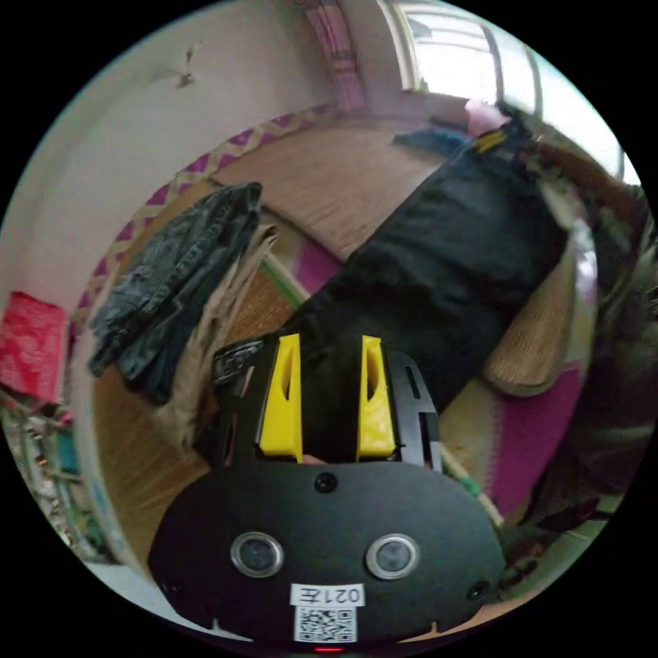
<question>Locate any pants with one point.</question>
<answer>(445, 253)</answer>
<question>Estimate how far from the lens the spot at pixel (190, 444) is.</question>
<answer>22.0 cm</answer>
